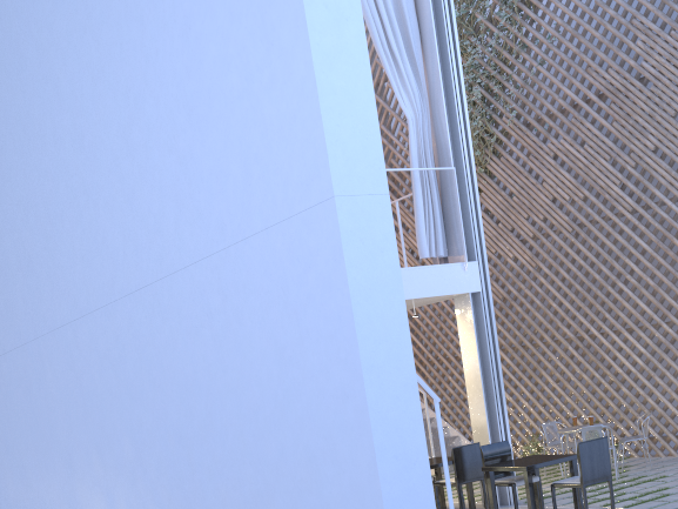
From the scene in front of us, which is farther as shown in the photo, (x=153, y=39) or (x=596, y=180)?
(x=596, y=180)

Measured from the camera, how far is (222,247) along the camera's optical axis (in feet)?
12.0

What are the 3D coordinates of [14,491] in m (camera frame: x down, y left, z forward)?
(1.75, 2.45, 7.29)

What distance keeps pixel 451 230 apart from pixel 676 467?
2074 millimetres

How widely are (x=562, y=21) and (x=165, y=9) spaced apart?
4115 mm

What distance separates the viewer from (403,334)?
3017mm

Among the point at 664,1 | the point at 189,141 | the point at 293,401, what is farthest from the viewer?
the point at 664,1

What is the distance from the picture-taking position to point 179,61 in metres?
3.81

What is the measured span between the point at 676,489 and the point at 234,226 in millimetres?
2966

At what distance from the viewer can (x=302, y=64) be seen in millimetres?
3076

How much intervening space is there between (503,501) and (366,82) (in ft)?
10.3

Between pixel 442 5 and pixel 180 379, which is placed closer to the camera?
pixel 180 379

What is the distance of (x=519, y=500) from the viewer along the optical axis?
559cm

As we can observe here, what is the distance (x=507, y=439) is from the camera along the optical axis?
5534mm

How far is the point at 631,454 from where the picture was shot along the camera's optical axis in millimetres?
6799

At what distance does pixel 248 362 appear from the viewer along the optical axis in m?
3.58

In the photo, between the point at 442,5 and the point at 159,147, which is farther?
the point at 442,5

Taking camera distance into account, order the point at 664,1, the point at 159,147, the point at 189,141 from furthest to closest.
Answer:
the point at 664,1, the point at 159,147, the point at 189,141

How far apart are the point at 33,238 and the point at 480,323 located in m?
2.51

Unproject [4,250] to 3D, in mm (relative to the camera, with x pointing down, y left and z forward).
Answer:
(19, 2034, 6358)

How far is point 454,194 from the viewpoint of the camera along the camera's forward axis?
5.64 meters

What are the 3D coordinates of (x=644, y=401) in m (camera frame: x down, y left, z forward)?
(0.99, -2.16, 6.78)

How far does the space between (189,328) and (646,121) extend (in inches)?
156
